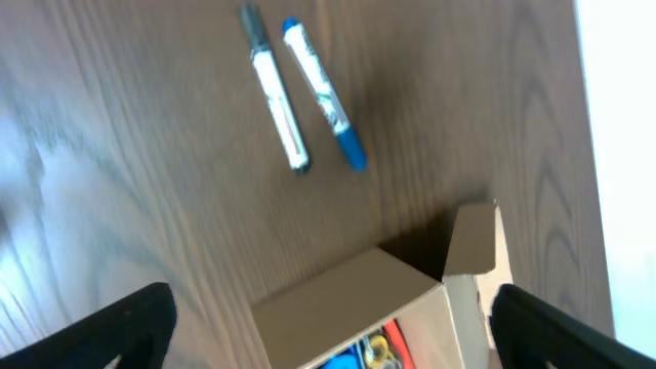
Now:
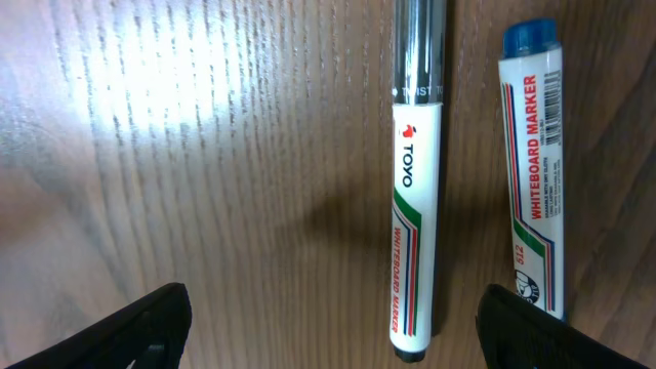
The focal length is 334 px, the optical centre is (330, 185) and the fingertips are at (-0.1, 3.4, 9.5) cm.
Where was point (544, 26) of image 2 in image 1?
[293, 17]
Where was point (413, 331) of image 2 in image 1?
[299, 150]
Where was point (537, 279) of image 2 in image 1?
[333, 110]
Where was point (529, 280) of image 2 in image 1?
[332, 112]
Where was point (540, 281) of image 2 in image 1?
[335, 110]
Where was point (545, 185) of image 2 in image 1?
[317, 70]
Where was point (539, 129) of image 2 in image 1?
[306, 50]
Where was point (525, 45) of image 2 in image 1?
[289, 25]
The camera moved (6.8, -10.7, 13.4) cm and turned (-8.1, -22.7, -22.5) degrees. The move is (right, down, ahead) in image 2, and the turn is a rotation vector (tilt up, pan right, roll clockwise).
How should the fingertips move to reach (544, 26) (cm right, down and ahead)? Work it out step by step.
Match in image 1: (293, 17)
Lens distortion: small
With the camera's turn undone = (293, 17) rotated by (8.1, 22.7, 22.5) degrees = (520, -37)
Disparity in y = -37 - 26 = -63 px
Pixels from centre = -37 - 185 = -222 px
Depth = (focal length * move down - pixels from centre * move ahead) / disparity = (334 * (-10.7) - (-222) * 13.4) / (-63) = (-3573.8 - (-2974.8)) / (-63) = -599 / (-63) = 9.5 cm
Right of the camera = (x - centre x) * depth / focal length = (544 - 330) * 9.5 / 334 = 6.1 cm
Down from the camera = (y - centre y) * depth / focal length = (26 - 185) * 9.5 / 334 = -4.5 cm
Offset = (right, down, depth) - fingertips = (6.1, -4.5, 9.5) - (-0.1, 3.4, 9.5) = (6.2, -7.9, 0.0) cm
Would closing now pinch that exact spot? no
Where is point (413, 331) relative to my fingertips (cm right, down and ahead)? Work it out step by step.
Match in image 1: (299, 150)
Lens distortion: small
With the camera's turn undone = (299, 150) rotated by (8.1, 22.7, 22.5) degrees = (460, 116)
Disparity in y = 116 - 331 = -215 px
Pixels from centre = 116 - 185 = -69 px
Depth = (focal length * move down - pixels from centre * move ahead) / disparity = (334 * (-10.7) - (-69) * 13.4) / (-215) = (-3573.8 - (-924.6)) / (-215) = -2649.2 / (-215) = 12.3 cm
Right of the camera = (x - centre x) * depth / focal length = (413 - 330) * 12.3 / 334 = 3.1 cm
Down from the camera = (y - centre y) * depth / focal length = (331 - 185) * 12.3 / 334 = 5.4 cm
Offset = (right, down, depth) - fingertips = (3.1, 5.4, 12.3) - (-0.1, 3.4, 9.5) = (3.2, 2.0, 2.8) cm
Would closing now pinch that exact spot? no
